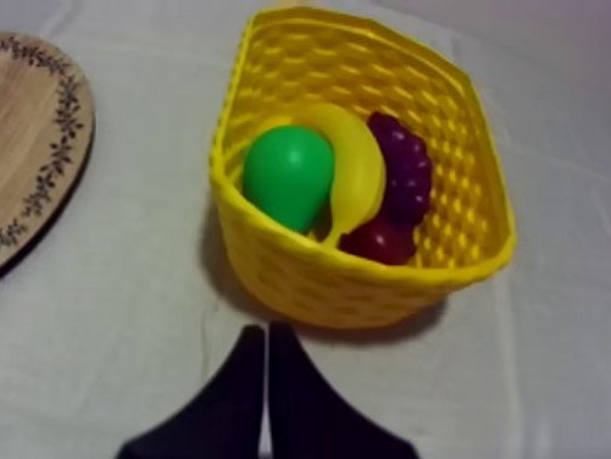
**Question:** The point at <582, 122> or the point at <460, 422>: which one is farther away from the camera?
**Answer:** Of the point at <582, 122> and the point at <460, 422>, the more remote from the camera is the point at <582, 122>.

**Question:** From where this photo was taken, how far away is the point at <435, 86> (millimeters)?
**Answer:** From where the picture was taken, the point at <435, 86> is about 353 millimetres away.

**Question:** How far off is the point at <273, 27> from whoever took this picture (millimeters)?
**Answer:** The depth of the point at <273, 27> is 315 millimetres.

